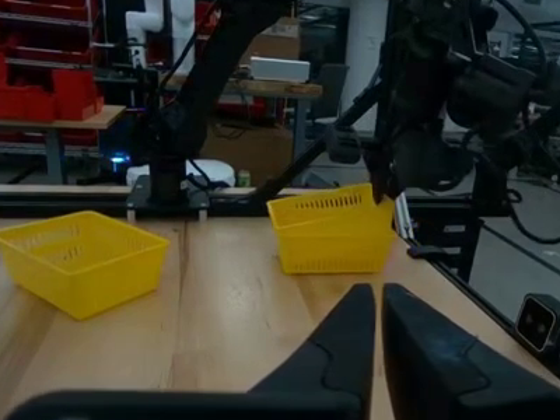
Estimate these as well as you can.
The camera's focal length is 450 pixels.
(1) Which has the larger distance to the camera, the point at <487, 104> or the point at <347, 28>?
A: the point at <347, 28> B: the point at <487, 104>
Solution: A
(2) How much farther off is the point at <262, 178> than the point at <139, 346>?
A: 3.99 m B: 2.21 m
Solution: B
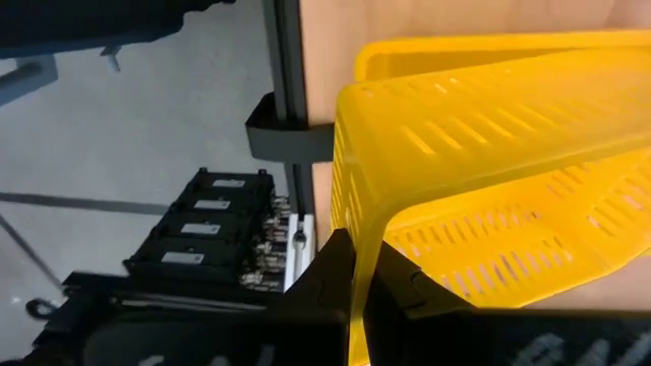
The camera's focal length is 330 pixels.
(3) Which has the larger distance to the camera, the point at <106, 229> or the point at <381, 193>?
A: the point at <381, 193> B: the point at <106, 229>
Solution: B
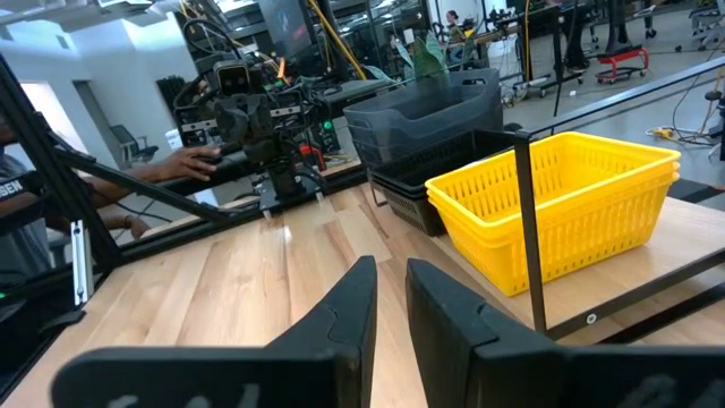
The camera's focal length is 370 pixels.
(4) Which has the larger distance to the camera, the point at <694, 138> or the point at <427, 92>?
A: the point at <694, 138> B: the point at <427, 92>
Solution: A
